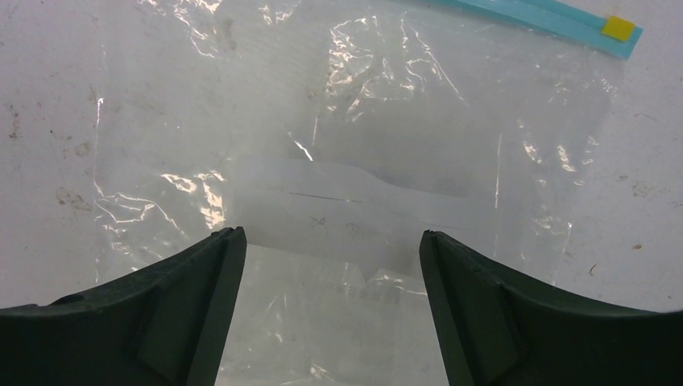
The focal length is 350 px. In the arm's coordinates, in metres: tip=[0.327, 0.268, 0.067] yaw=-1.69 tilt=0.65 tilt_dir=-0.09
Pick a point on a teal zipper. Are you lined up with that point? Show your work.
Teal zipper: pixel (546, 15)
Where the gripper would land if it went straight down: (335, 202)
Offset right in the image ≈ 0.110 m
Offset up in the image ≈ 0.103 m
Image right, in the arm's axes = (cos(yaw), sin(yaw)) = (cos(-1.69), sin(-1.69)) = (-0.119, -0.993)
Image up, in the arm's axes = (-sin(yaw), cos(yaw)) = (0.993, -0.119)
Move = offset right · image right + offset up · image up = 0.110 · (-0.119, -0.993) + 0.103 · (0.993, -0.119) = (0.089, -0.121) m
Target = tip + move = (0.327, 0.268) + (0.089, -0.121) = (0.416, 0.147) m
Distance to move = √(0.089² + (-0.121)²) = 0.150 m
Lined up (within 0.02 m)? 0.150 ≥ 0.02, so no
